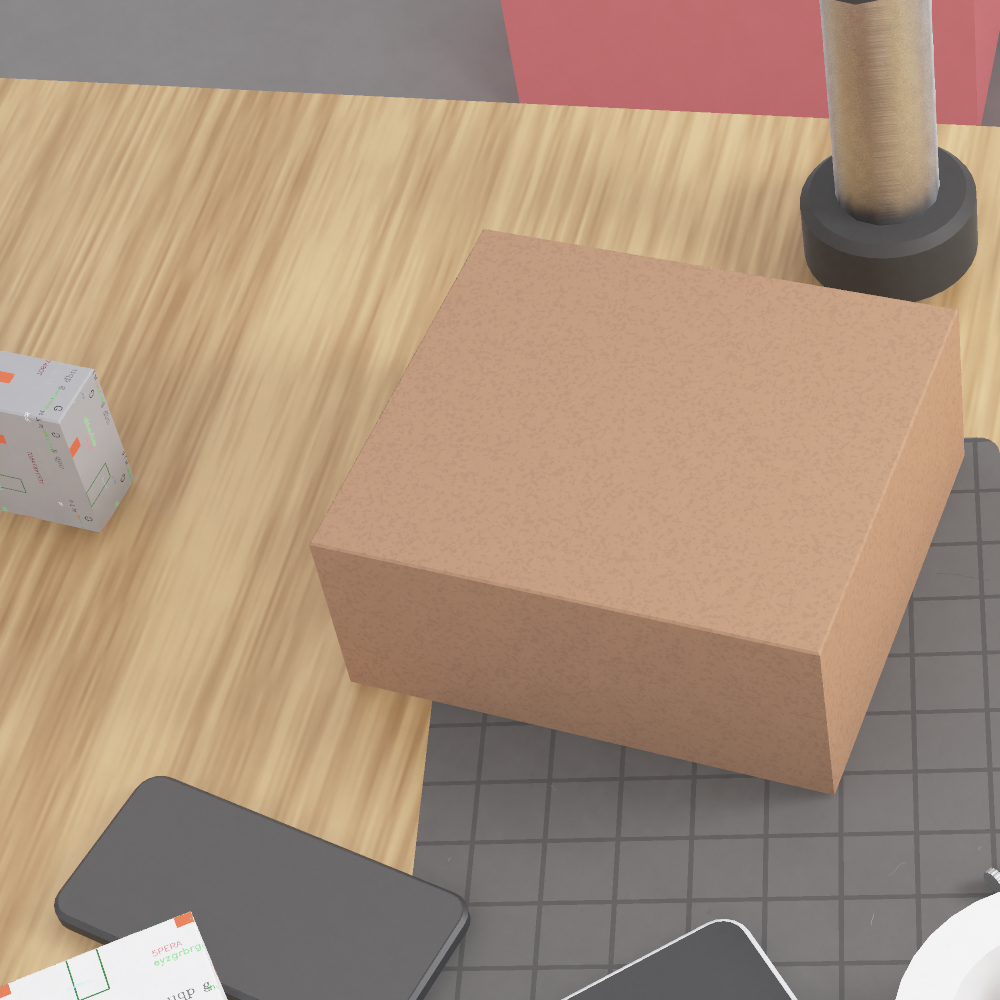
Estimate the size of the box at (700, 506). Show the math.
Actual span ~ 21.4 cm
Opposite edges: (373, 429), (924, 559)
Apparent span = sqrt((924 - 373)**2 + (559 - 429)**2) = 566 px
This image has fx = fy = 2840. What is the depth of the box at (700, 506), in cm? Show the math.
Depth = focal length * actual span / apparent span = 2840 * 21.4 / 566 = 107.4 cm
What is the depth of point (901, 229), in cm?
116.0
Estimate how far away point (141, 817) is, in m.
1.053
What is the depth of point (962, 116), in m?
2.349
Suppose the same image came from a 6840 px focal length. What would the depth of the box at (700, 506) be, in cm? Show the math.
Depth = focal length * actual span / apparent span = 6840 * 21.4 / 566 = 258.6 cm
